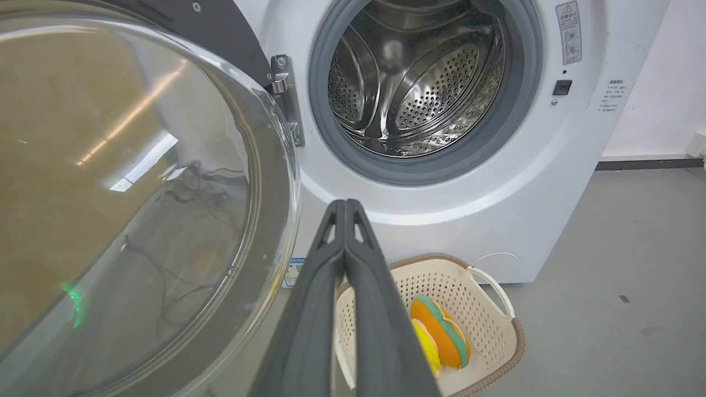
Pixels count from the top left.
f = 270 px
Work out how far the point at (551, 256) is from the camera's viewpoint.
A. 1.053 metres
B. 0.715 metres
B.
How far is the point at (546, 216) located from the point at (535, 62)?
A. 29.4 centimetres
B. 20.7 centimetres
A.
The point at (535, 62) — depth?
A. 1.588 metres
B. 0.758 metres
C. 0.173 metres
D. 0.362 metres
D.
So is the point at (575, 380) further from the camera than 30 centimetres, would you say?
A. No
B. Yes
B.
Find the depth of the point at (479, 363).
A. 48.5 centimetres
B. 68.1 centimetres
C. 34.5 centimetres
A.
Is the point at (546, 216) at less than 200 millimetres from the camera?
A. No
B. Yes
A.
